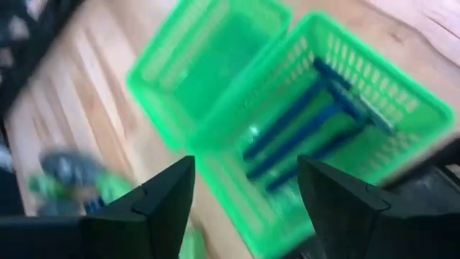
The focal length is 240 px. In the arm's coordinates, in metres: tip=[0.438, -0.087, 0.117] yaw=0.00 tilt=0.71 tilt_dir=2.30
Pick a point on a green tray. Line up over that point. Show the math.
Green tray: pixel (216, 32)
Going straight down, the gripper lands at: (306, 166)
Offset right in the image ≈ -0.091 m
Offset up in the image ≈ 0.151 m
Image right, in the arm's axes = (cos(yaw), sin(yaw)) = (cos(0.00), sin(0.00)) = (1.000, 0.000)
Image up, in the arm's axes = (-sin(yaw), cos(yaw)) = (0.000, 1.000)
Move = offset right * image right + offset up * image up = -0.091 * (1.000, 0.000) + 0.151 * (0.000, 1.000) = (-0.091, 0.151) m
Target = tip + move = (0.438, -0.087) + (-0.091, 0.151) = (0.347, 0.064) m
Length of the move = sqrt((-0.091)^2 + 0.151^2) = 0.176 m
Lined up to begin with (within 0.02 m)? 0.176 >= 0.02, so no
